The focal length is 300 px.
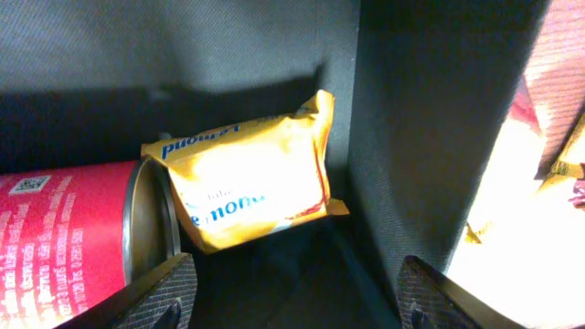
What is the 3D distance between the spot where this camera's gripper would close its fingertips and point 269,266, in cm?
4.6

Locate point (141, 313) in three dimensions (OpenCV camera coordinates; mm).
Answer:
(-33, 33, 64)

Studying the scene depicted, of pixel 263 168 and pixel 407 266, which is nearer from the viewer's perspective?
pixel 407 266

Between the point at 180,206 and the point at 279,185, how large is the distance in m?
0.037

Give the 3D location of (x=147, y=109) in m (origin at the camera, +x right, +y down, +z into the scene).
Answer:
(-0.058, -0.022, 0.116)

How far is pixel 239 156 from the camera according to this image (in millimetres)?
109

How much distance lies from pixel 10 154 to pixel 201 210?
0.252 ft

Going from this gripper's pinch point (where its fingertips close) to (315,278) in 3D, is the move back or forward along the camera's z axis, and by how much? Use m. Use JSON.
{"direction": "forward", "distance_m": 0.038}

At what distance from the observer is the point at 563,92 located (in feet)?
0.559

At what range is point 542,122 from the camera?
0.178m

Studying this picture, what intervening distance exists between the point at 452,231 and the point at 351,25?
8.6 centimetres

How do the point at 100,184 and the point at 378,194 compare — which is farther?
the point at 378,194

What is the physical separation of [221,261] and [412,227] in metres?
0.088

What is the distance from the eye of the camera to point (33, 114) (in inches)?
4.24

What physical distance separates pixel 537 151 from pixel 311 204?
0.105m

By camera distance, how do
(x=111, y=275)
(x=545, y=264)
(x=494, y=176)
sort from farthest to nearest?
(x=545, y=264)
(x=494, y=176)
(x=111, y=275)

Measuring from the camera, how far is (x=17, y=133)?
109 millimetres

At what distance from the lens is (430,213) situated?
89mm

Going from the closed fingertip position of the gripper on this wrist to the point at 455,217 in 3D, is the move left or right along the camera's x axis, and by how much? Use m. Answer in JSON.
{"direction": "right", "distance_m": 0.044}

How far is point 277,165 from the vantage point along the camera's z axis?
0.370 ft

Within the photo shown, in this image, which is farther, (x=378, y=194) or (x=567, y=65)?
(x=567, y=65)

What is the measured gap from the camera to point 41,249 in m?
0.074

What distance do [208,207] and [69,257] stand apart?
4.5cm

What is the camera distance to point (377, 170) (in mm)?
118

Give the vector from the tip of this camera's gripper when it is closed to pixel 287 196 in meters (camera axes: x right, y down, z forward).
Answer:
(-0.002, -0.021, 0.024)

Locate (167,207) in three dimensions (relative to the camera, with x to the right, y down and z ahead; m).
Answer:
(-0.047, 0.016, 0.110)

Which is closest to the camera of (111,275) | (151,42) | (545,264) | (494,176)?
(111,275)
